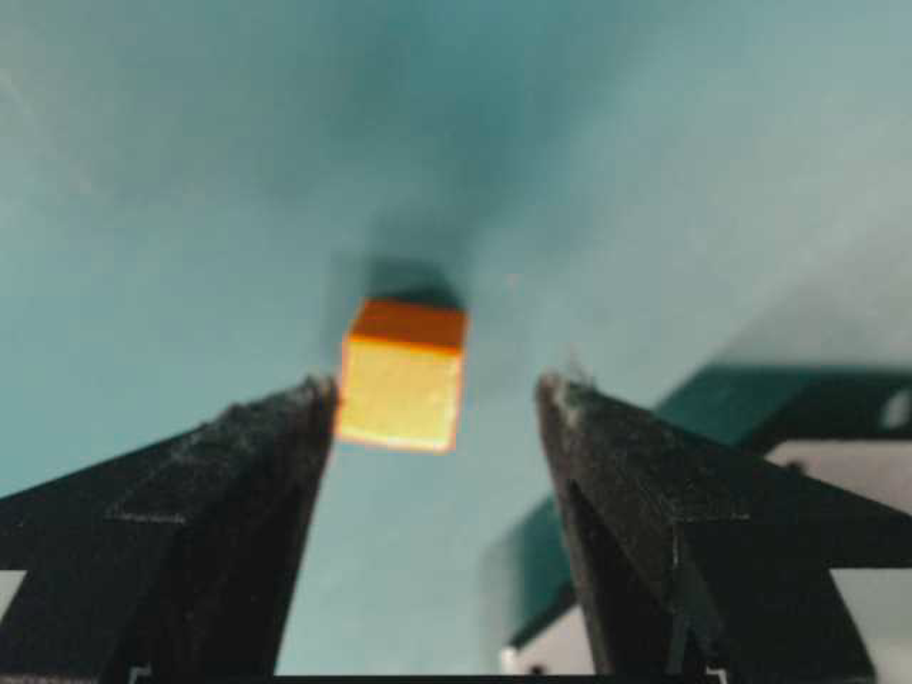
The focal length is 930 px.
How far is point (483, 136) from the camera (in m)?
0.210
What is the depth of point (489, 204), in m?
0.216
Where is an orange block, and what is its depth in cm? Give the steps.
Position in the image: (403, 348)
Endpoints: (343, 368), (460, 381)
Size in pixels = √((460 − 343)² + (381 − 368)²) = 118 px
Actual size ≈ 2.6 cm
Distance from the camera = focal length × actual size / size in pixels = 930 × 2.6 / 118 = 20.5 cm
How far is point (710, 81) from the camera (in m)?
0.203
